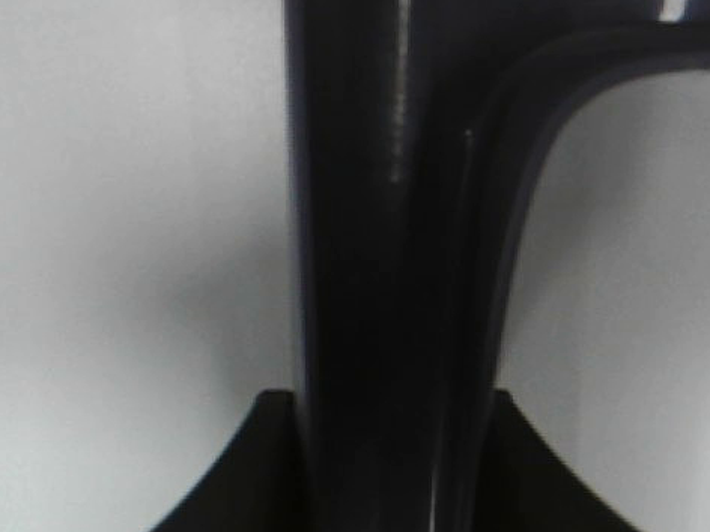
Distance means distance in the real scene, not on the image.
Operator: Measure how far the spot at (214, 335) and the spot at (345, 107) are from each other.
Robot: Estimated: 2.3 inches.
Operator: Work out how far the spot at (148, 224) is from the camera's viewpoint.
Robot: 5.6 inches.
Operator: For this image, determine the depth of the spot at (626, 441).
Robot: The camera is 6.3 inches from the spot at (626, 441).
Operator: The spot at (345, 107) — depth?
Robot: Close to 4.6 inches.
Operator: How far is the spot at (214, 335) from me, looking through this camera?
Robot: Estimated at 6.0 inches.
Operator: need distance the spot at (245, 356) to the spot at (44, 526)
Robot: Best guess: 2.6 inches.
